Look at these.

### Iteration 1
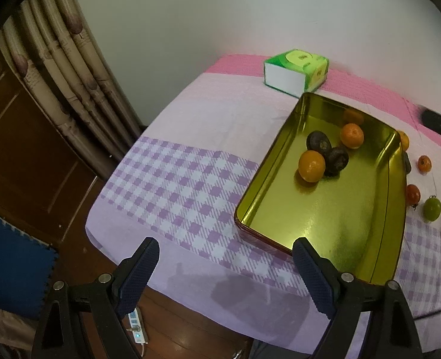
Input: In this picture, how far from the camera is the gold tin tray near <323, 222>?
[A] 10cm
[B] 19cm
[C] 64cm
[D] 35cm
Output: B
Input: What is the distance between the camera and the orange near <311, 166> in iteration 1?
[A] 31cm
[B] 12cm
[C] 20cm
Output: C

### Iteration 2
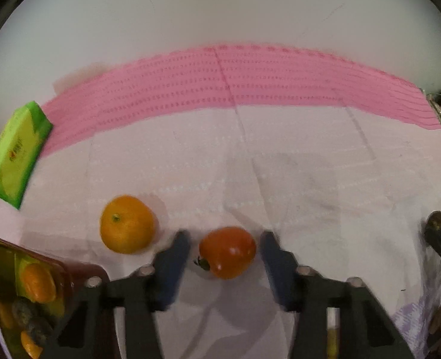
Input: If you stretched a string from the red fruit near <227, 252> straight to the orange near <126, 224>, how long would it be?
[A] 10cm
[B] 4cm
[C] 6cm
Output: C
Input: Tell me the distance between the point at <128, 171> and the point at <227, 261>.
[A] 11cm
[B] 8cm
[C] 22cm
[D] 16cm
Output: A
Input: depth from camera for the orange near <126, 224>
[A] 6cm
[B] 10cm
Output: B

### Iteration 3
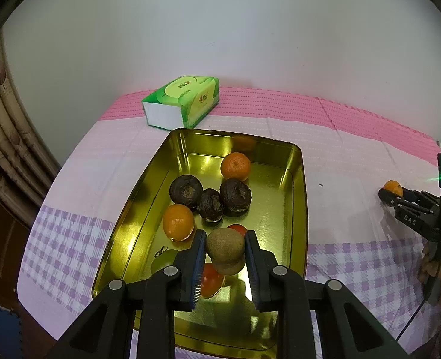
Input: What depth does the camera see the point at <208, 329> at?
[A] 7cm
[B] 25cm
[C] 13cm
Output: C
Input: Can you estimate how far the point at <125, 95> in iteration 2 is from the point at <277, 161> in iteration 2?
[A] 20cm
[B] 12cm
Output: A
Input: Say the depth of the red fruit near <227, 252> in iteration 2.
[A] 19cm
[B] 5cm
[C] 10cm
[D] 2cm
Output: C
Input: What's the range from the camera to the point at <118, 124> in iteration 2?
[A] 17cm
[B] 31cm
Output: A
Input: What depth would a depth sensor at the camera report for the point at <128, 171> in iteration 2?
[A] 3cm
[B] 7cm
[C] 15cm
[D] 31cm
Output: C
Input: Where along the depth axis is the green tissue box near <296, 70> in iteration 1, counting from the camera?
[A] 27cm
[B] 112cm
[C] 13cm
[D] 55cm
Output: A
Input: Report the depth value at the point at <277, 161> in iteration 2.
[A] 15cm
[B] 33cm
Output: A
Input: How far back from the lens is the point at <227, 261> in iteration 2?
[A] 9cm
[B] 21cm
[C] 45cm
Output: A
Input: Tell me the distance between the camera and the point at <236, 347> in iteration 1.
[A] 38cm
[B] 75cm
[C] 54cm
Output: C
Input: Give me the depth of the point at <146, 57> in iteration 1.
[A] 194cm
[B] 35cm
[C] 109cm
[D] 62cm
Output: D
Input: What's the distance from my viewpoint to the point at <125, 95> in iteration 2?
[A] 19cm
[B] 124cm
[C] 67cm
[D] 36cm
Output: A
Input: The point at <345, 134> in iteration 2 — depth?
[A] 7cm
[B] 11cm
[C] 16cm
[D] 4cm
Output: C
